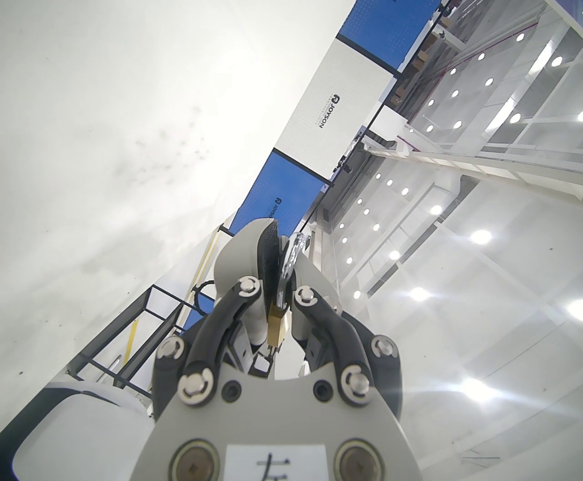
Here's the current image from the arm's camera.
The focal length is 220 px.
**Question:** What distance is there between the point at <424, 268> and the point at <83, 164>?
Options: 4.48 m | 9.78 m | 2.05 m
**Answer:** 9.78 m

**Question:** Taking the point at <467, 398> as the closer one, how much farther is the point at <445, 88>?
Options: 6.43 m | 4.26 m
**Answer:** 4.26 m

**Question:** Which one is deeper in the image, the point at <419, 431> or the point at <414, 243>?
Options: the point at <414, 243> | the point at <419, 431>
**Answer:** the point at <414, 243>

